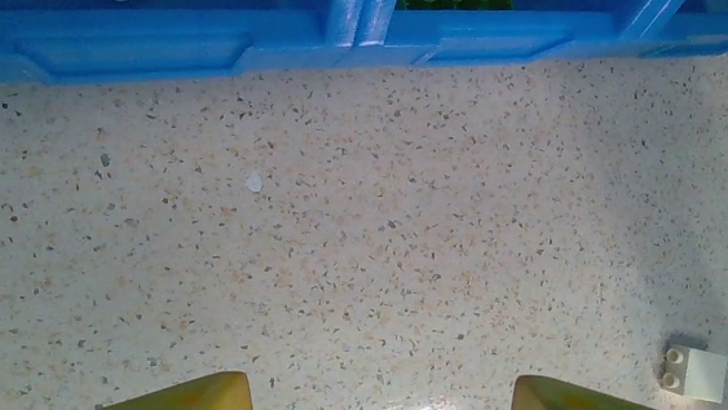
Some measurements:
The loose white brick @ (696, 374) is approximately 43 mm in width.
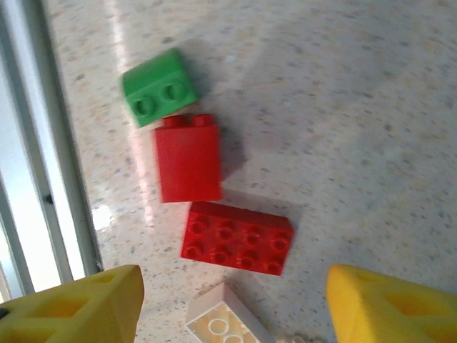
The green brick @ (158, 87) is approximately 33 mm in width.
